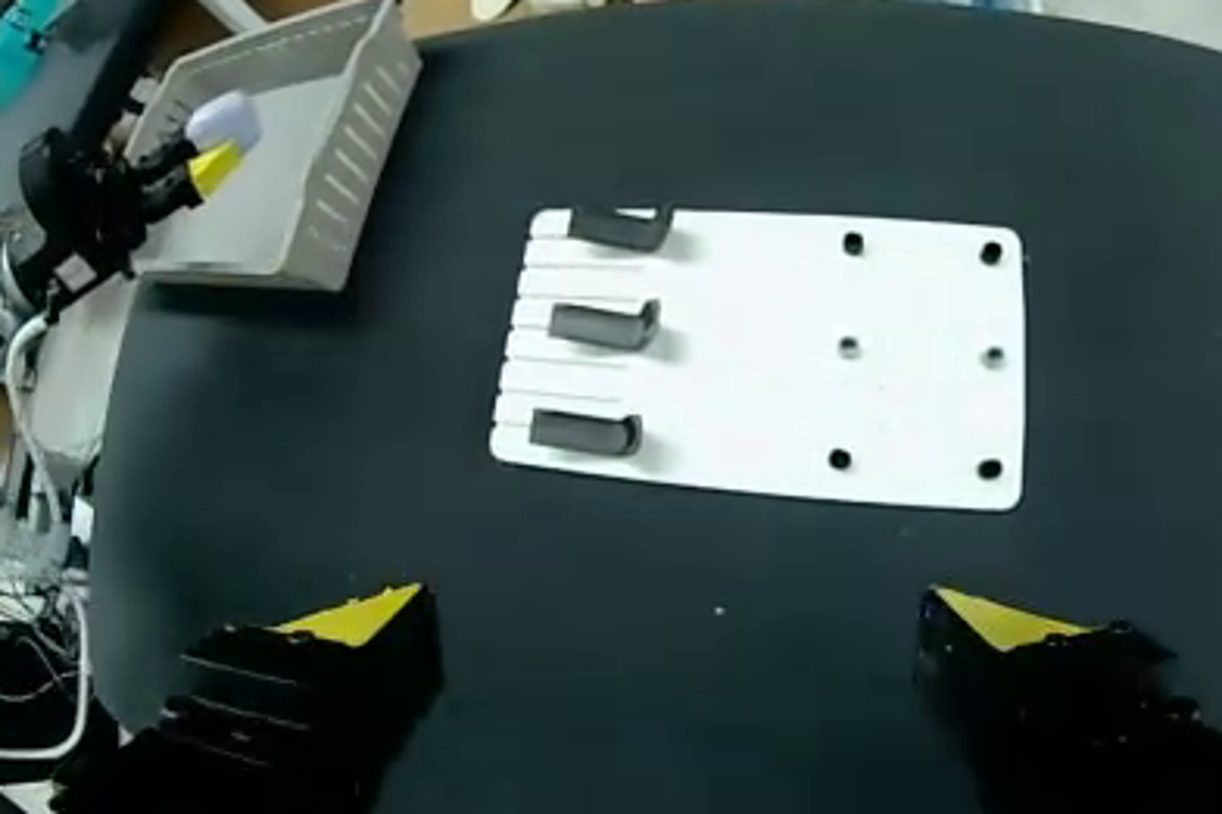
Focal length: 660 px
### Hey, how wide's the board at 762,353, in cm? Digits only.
16.0

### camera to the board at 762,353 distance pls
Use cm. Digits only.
35.7

